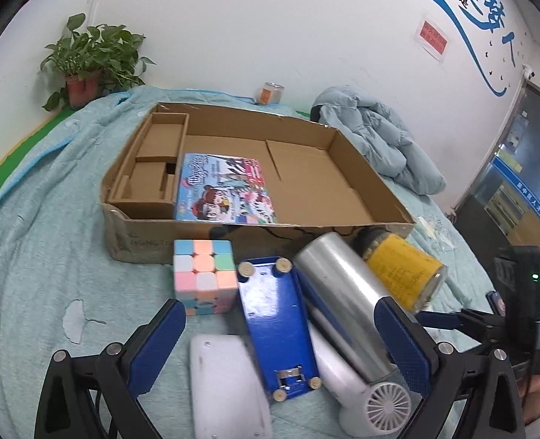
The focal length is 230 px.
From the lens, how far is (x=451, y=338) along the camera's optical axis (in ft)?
0.868

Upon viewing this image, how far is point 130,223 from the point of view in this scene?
0.674ft

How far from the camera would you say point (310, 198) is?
0.438 meters

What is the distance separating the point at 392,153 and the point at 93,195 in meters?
0.767

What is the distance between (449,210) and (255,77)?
2.467 m

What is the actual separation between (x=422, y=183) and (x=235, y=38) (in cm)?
92.1

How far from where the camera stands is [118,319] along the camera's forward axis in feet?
0.633

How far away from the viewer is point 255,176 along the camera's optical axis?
378 millimetres

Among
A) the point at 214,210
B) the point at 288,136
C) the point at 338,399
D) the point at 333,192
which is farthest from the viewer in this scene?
the point at 288,136

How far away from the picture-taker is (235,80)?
87.8 centimetres

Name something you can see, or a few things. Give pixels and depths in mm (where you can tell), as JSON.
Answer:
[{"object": "light blue quilt", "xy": [37, 235]}, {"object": "yellow jar", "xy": [405, 272], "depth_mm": 243}, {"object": "small can", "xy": [269, 93], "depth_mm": 878}, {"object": "colourful game box", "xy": [223, 187], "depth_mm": 335}, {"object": "silver can", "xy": [345, 290], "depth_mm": 219}, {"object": "open cardboard box", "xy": [367, 198], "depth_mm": 472}]

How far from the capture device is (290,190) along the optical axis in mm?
439

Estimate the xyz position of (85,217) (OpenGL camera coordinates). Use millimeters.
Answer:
(-285, 8, -269)

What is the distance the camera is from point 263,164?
48.6 centimetres

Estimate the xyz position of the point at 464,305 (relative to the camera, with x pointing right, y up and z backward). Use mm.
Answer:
(417, -177, -332)

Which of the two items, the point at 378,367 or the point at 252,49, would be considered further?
the point at 252,49

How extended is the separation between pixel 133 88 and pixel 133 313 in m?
0.808

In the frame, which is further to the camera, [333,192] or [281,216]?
[333,192]
